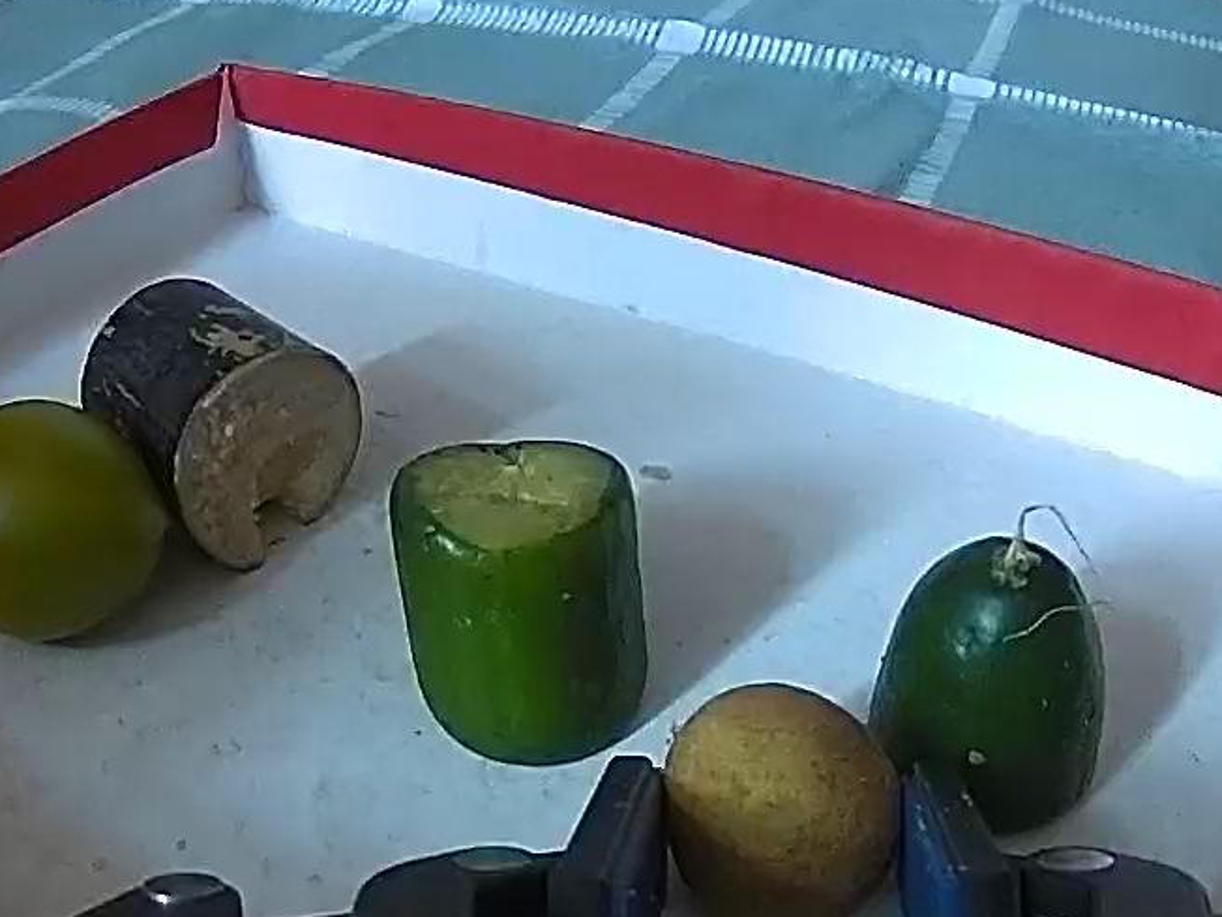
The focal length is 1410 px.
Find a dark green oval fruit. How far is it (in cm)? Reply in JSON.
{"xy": [992, 685], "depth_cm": 16.0}
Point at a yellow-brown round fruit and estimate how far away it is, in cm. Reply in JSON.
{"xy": [780, 807], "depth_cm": 13.2}
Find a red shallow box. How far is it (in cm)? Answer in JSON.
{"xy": [983, 263], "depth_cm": 24.0}
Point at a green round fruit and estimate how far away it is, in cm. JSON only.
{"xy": [45, 522], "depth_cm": 17.1}
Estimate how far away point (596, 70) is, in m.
0.390
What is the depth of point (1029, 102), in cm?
38.8
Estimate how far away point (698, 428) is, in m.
0.240
